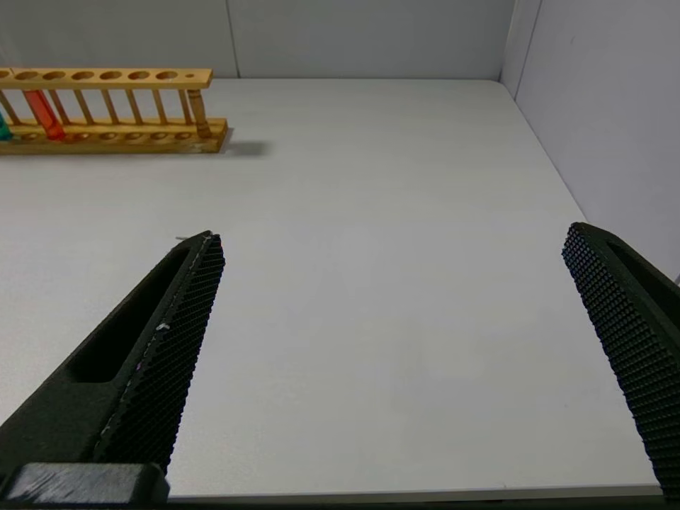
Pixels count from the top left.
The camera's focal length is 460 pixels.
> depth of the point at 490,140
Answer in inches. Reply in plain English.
About 25.0 inches from the camera.
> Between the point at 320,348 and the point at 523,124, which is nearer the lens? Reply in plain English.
The point at 320,348 is nearer.
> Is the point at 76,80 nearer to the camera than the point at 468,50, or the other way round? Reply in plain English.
Closer: the point at 76,80
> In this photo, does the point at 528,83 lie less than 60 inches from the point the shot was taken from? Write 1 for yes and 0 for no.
1
